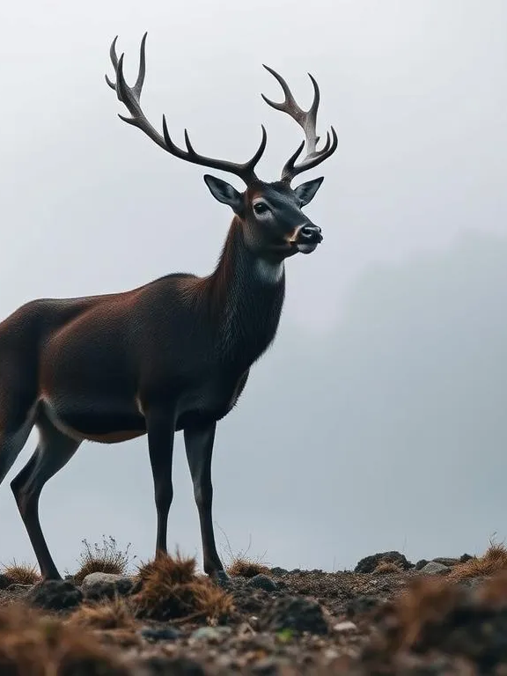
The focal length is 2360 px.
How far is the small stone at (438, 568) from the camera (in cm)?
2404.7
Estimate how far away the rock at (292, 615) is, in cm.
1363.3
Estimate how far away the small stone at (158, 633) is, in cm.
1379.7
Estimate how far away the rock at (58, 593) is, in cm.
1714.1
